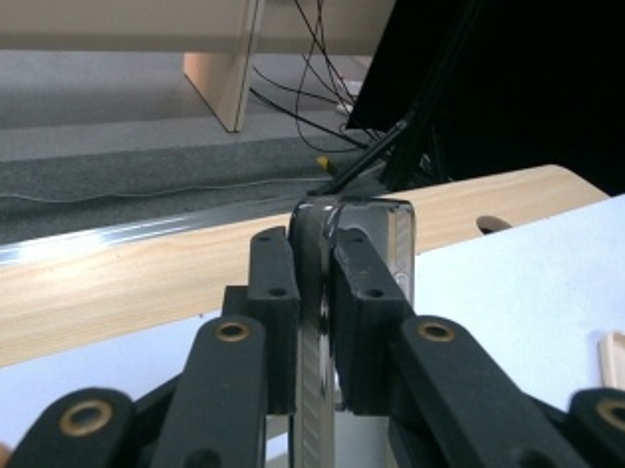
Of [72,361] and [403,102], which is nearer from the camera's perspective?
[72,361]

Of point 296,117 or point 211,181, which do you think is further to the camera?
point 296,117

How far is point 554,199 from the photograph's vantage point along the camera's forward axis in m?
0.578

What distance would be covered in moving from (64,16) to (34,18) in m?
0.080

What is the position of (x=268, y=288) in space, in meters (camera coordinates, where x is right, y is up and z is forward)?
(-0.009, -0.011, 0.083)

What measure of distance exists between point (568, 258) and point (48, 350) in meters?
0.461

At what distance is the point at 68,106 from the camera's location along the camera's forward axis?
160.9cm

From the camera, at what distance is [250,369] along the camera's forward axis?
61 mm

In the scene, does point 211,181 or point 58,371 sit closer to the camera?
point 58,371

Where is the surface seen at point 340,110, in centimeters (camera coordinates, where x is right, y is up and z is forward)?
(13.0, 60.1, 211.1)

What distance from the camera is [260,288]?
0.083 meters

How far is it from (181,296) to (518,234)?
341 mm

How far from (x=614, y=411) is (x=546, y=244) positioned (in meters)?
0.442

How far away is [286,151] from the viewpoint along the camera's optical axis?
5.738 ft

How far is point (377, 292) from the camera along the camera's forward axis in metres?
0.081

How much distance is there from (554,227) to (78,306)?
47.0 centimetres

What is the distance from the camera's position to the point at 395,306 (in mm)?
78

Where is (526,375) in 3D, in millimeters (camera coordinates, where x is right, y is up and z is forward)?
(151, -101, 320)

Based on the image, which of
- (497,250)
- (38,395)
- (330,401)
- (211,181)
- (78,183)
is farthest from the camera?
(211,181)

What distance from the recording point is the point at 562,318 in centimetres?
37.8

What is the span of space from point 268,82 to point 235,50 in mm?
661

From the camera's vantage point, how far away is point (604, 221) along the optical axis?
0.523 m

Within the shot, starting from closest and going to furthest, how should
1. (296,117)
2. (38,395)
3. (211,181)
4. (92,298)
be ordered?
1. (38,395)
2. (92,298)
3. (211,181)
4. (296,117)
